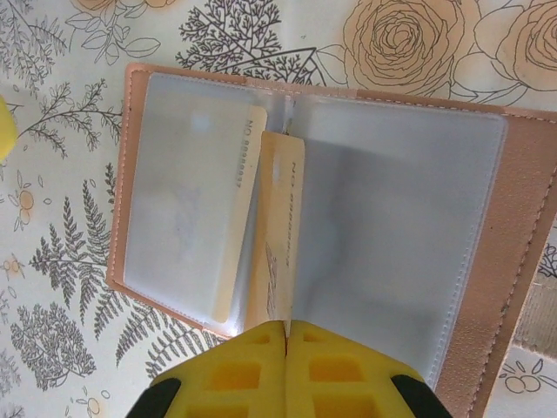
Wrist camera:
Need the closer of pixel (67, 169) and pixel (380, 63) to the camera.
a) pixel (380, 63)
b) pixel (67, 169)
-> a
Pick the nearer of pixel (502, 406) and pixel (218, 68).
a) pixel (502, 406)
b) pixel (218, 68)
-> a
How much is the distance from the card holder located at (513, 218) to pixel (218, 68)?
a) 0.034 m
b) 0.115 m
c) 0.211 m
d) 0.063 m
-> b
